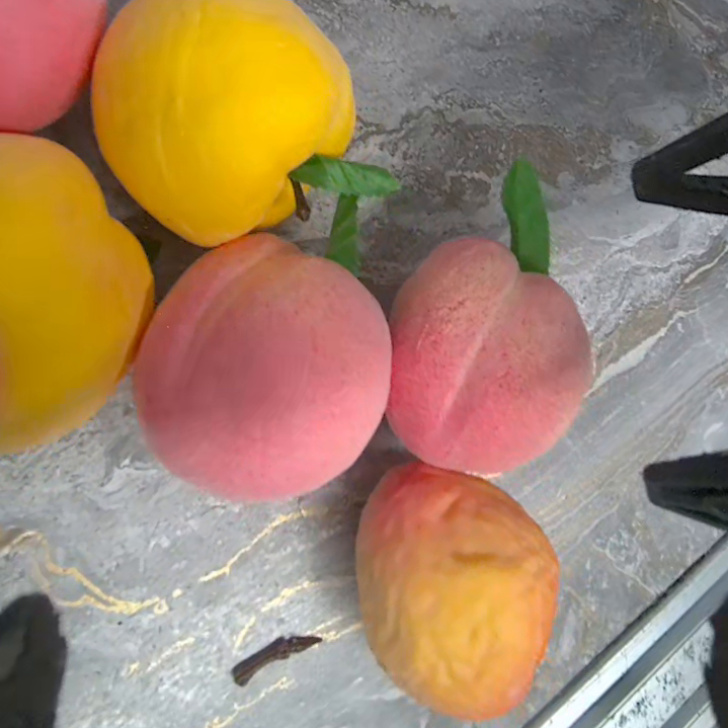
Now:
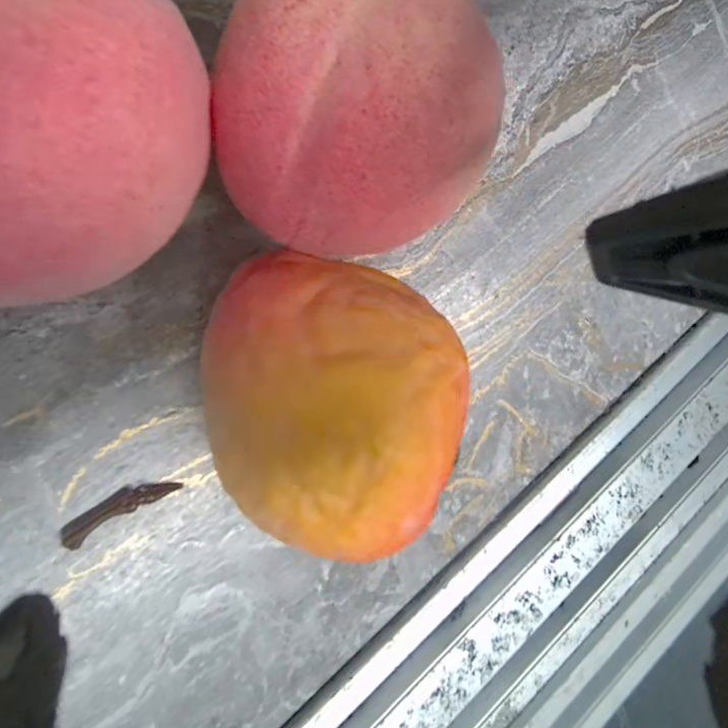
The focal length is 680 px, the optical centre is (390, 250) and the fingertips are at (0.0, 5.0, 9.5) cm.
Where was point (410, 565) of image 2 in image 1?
out of view
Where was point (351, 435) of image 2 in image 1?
[478, 618]
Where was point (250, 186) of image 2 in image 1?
[414, 425]
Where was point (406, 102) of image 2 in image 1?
[529, 380]
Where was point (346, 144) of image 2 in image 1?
[487, 406]
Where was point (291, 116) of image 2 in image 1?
[449, 383]
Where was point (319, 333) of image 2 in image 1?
[456, 536]
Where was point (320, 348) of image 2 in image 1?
[457, 548]
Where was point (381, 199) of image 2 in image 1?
[506, 442]
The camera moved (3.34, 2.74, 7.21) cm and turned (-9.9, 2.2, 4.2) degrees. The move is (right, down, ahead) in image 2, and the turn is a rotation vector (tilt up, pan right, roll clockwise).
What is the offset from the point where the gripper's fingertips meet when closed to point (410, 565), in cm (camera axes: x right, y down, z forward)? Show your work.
Same point in image 1: out of view, so can't triangulate
Depth by eye ≈ 22.7 cm
Right of the camera ≈ 0.7 cm
Down from the camera ≈ 9.9 cm
From the fingertips = (right, down, depth) - fingertips = (0.7, 9.9, 22.7) - (0.0, 5.0, 9.5) = (0.7, 4.9, 13.2) cm
Between the fingers? no
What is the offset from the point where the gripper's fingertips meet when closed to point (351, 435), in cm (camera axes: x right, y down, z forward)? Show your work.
Same point in image 1: (478, 618)
Lens distortion: small
Without the rotation = (478, 618) rotated by (9.9, -2.2, -4.2) degrees = (467, 471)
Parallax in x = 467 - 351 = 116 px
Pixels from centre = 467 - 390 = 77 px
Depth = (focal length * move right - pixels from centre * move ahead) / parallax = (680 * 3.34 - 77 * 7.21) / 116 = (2271.2 - 555.17) / 116 = 1716.03 / 116 = 14.8 cm
Right of the camera ≈ -0.9 cm
Down from the camera ≈ 3.8 cm
From the fingertips = (right, down, depth) - fingertips = (-0.9, 3.8, 14.8) - (0.0, 5.0, 9.5) = (-0.9, -1.2, 5.3) cm
Between the fingers? no
